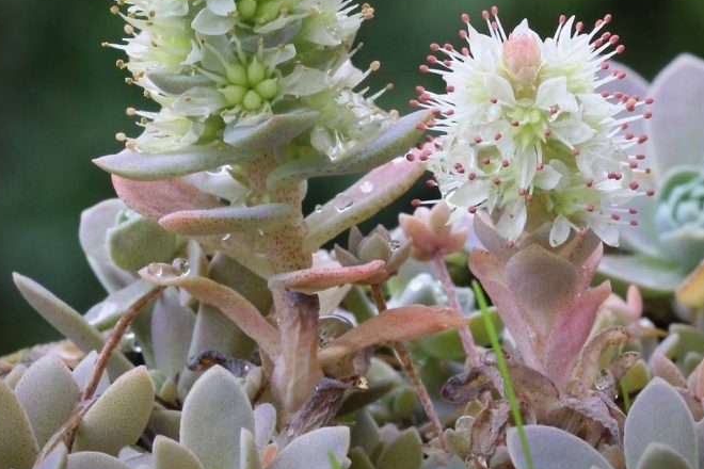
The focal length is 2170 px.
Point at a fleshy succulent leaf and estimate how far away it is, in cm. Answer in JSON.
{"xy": [357, 155], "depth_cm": 33.2}
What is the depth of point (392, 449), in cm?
34.2
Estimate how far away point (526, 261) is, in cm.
32.5
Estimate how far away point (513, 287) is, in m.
0.33
